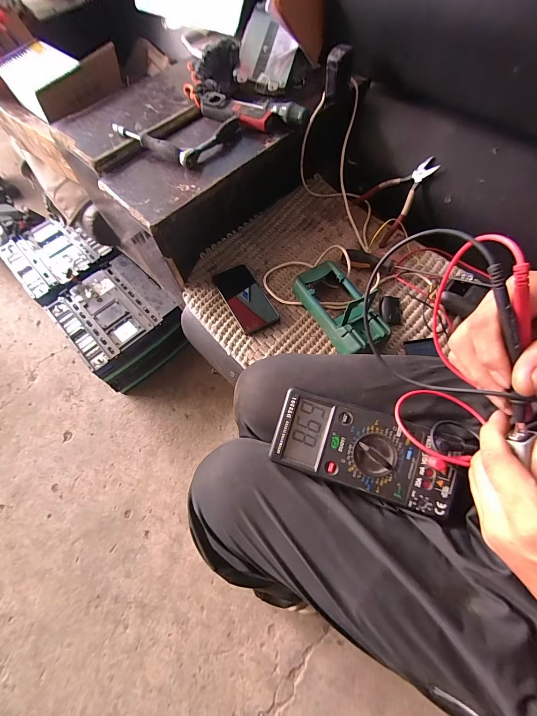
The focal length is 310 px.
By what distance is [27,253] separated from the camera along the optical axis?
101.7 centimetres

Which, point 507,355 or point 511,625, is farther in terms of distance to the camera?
point 511,625

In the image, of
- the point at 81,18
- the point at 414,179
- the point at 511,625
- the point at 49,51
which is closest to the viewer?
the point at 511,625

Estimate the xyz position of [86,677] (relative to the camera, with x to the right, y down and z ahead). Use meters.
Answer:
(-0.400, 0.703, 0.672)

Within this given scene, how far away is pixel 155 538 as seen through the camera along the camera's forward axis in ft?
2.549

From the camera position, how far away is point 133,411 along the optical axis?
3.029ft

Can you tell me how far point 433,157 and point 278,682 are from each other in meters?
1.137

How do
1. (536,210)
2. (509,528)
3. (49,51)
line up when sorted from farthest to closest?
1. (49,51)
2. (536,210)
3. (509,528)

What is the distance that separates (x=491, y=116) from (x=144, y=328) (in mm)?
876

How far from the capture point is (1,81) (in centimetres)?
79.6

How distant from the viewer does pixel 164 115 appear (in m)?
0.642

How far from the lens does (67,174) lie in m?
0.837

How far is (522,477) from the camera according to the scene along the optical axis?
204 millimetres

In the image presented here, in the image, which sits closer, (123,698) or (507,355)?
(507,355)

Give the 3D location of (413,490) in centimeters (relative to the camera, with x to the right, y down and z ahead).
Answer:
(14.9, 13.6, 31.3)

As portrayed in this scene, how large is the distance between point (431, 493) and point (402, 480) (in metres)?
0.030

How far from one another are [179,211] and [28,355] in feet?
2.840

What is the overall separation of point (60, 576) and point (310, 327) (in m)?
0.862

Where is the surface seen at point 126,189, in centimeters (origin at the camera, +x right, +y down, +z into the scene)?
(-26.2, -31.1, 56.3)

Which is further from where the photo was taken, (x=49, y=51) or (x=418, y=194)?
(x=49, y=51)

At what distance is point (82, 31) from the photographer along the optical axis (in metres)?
1.000

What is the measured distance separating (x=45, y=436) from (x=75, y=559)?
0.353m

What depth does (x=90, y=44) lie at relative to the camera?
1.032 meters
